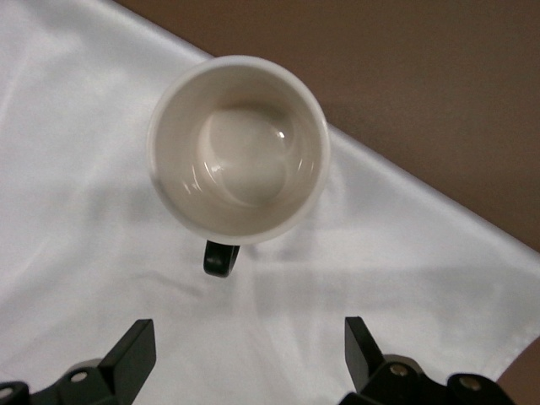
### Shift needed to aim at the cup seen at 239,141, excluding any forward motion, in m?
0.013 left; 0.096 up

